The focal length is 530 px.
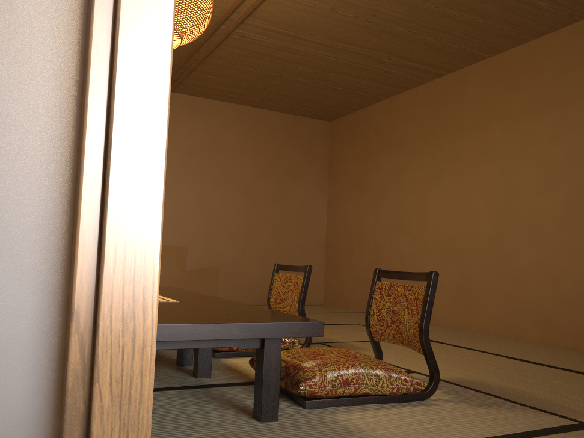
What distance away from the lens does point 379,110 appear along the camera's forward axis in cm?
636

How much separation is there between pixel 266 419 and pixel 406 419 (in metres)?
0.52

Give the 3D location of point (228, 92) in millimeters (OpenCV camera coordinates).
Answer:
(-739, -1473, 6271)

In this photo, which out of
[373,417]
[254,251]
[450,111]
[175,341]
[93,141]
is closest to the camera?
[93,141]

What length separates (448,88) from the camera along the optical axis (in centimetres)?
536

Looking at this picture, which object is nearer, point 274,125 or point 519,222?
point 519,222

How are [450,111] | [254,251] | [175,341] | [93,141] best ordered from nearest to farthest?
[93,141] < [175,341] < [450,111] < [254,251]

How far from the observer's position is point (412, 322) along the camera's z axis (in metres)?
2.34

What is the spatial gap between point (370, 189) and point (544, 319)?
2696mm

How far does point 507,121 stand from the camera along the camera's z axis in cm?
468

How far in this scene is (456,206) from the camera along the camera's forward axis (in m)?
5.13

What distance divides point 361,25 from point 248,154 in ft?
8.94

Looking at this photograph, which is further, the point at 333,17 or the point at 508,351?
the point at 333,17

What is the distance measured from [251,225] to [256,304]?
995 millimetres

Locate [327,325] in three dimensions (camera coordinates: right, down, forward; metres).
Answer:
(0.32, 0.97, 4.84)

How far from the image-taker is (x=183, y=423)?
178 centimetres

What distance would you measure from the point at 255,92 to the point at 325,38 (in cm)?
174

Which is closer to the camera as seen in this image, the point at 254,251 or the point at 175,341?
the point at 175,341

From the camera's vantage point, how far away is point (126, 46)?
232 mm

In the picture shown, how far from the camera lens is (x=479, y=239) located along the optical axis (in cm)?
484

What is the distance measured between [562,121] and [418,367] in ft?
8.08

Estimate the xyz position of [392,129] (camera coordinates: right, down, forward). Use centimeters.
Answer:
(114, -102, 611)

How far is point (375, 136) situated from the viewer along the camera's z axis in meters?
6.38
